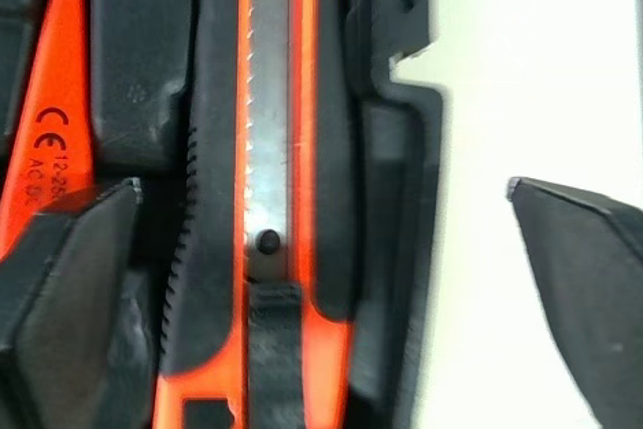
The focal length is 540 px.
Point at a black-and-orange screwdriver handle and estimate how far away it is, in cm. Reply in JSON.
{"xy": [324, 181], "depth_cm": 11.1}
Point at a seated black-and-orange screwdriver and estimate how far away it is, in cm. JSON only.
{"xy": [272, 222], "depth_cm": 11.1}
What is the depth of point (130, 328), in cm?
10.3
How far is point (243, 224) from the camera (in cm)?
10.6
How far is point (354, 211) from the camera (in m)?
0.114
